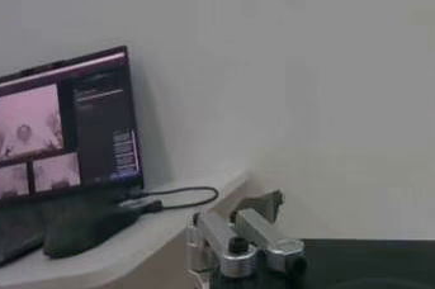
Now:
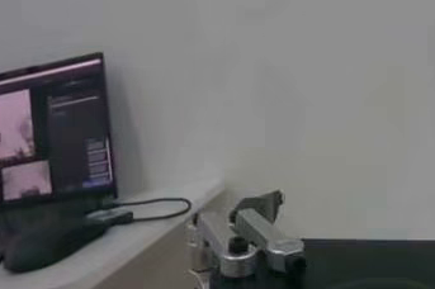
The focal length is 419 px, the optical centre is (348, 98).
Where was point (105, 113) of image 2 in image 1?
[131, 105]
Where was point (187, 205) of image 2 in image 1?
[214, 194]
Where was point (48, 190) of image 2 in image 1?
[77, 182]
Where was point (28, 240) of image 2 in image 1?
[65, 226]
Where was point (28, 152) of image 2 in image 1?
[58, 145]
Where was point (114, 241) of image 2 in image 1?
[147, 227]
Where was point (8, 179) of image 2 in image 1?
[39, 171]
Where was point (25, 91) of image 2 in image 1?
[53, 86]
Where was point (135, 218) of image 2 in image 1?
[164, 206]
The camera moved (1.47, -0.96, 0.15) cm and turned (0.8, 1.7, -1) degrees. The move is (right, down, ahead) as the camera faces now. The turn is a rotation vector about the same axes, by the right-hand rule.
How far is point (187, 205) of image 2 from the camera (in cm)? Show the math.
In image 1: (214, 194)
Lens distortion: small
With the camera's turn undone = (214, 194) rotated by (-0.8, -1.7, 1) degrees = (198, 199)
Parallax in x = 198 − 187 = 11 px
Pixels from centre = 198 − 348 = -150 px
Depth = (focal length × move right − pixels from centre × move ahead) ÷ parallax = (419 × 1.47 − (-150) × 0.15) ÷ 11 = (615.93 − (-22.5)) ÷ 11 = 638.43 ÷ 11 = 58.0 cm
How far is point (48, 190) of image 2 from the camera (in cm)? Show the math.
In image 1: (77, 182)
Lens distortion: small
With the camera's turn undone = (77, 182) rotated by (-0.8, -1.7, 1) degrees = (57, 185)
Parallax in x = 57 − 48 = 9 px, too small to triangulate
Depth ≈ 71.6 cm
